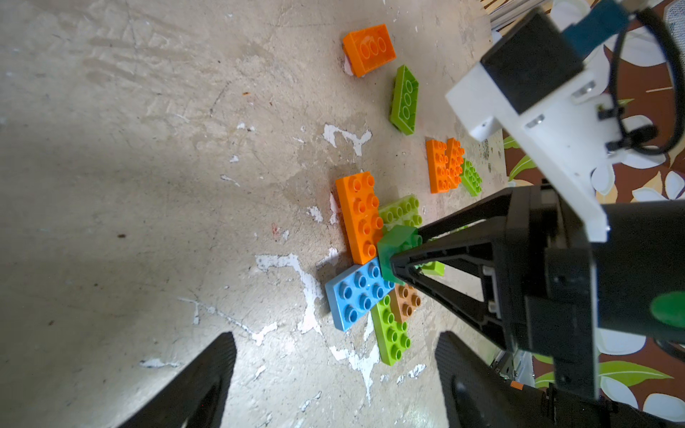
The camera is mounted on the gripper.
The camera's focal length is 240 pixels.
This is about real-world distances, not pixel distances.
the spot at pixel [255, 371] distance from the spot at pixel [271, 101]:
6.2 inches
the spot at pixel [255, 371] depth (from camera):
5.5 inches
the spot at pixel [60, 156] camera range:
3.7 inches
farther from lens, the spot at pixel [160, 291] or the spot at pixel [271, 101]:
the spot at pixel [271, 101]
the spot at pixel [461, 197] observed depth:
14.8 inches
